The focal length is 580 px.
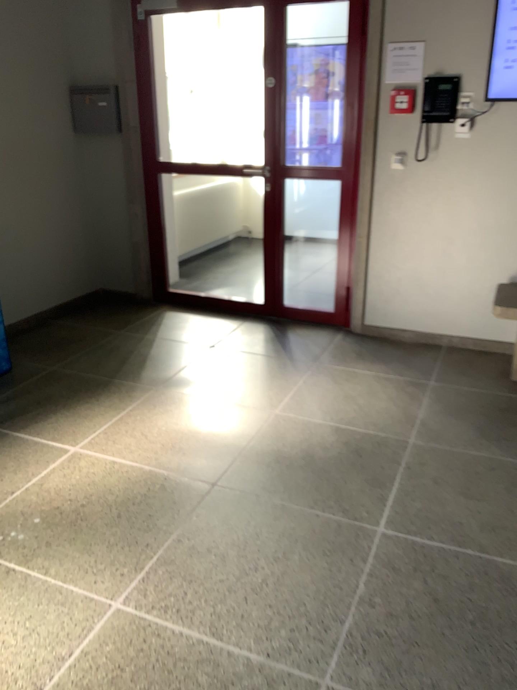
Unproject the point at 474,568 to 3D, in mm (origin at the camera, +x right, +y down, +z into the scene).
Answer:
(728, 766, 1970)

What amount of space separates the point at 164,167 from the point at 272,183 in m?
0.91

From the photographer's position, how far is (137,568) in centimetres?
198

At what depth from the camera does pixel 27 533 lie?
214 centimetres

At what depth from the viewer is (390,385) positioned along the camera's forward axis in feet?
10.8

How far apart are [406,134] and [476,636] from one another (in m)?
2.79

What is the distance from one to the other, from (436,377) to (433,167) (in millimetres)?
1273

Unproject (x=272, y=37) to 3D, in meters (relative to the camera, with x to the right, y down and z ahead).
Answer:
(0.08, -1.96, 3.72)

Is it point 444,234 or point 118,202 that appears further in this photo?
point 118,202

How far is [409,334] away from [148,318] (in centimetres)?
191

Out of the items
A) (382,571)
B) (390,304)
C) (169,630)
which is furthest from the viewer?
(390,304)

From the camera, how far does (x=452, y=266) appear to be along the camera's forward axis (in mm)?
3668

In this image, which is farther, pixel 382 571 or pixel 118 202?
pixel 118 202

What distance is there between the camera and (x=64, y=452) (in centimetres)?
265

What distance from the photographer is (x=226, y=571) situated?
6.46 ft

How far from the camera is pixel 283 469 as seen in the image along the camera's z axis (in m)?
2.52

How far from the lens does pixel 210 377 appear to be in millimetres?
3363

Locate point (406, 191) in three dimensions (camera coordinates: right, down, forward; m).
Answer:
(0.92, -0.95, 3.63)

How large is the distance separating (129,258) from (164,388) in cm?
183

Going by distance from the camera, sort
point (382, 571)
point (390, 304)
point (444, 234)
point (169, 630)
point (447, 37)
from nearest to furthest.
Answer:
point (169, 630), point (382, 571), point (447, 37), point (444, 234), point (390, 304)

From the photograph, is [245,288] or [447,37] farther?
[245,288]

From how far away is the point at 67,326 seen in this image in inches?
166

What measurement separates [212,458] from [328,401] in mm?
794
